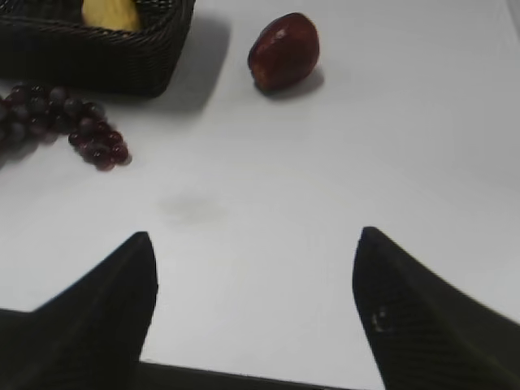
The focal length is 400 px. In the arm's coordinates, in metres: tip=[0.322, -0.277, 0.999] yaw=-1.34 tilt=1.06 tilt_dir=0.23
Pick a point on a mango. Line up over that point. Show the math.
Mango: at (110, 12)
Where the gripper would land: (253, 388)
Gap right in the image ≈ -0.155 m
Gap up in the image ≈ 0.361 m
Image right, in the arm's axes = (cos(yaw), sin(yaw)) = (cos(-1.34), sin(-1.34)) = (0.229, -0.973)
Image up, in the arm's axes = (-sin(yaw), cos(yaw)) = (0.973, 0.229)
Move = gap right × image right + gap up × image up = -0.155 × (0.229, -0.973) + 0.361 × (0.973, 0.229) = (0.316, 0.233) m
New position = tip + move = (0.322, -0.277) + (0.316, 0.233) = (0.638, -0.044) m
Distance to move = √(0.316² + 0.233²) = 0.393 m
Lined up before the move (within 0.02 m)? 0.393 ≥ 0.02, so no
